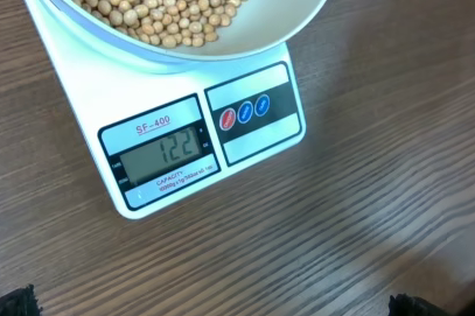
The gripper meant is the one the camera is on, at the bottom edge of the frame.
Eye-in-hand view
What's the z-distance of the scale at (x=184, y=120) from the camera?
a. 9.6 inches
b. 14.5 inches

a

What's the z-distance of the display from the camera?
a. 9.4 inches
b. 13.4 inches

a

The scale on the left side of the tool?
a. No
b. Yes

b

